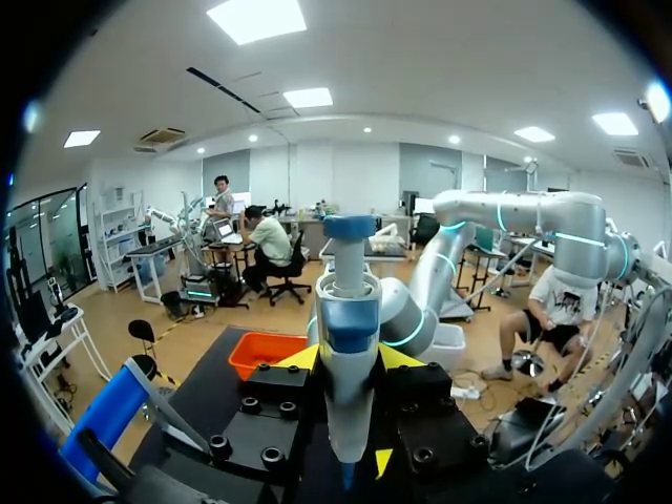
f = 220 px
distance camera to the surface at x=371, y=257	1.78 m
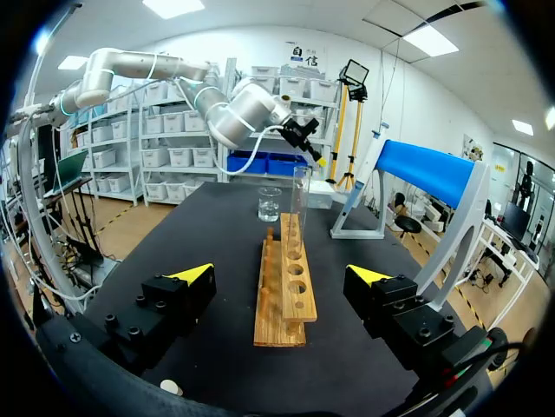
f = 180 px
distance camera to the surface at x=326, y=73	1.94 m
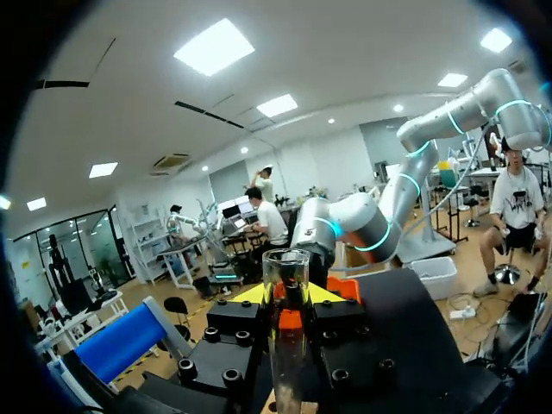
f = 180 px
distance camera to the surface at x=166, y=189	4.47 m
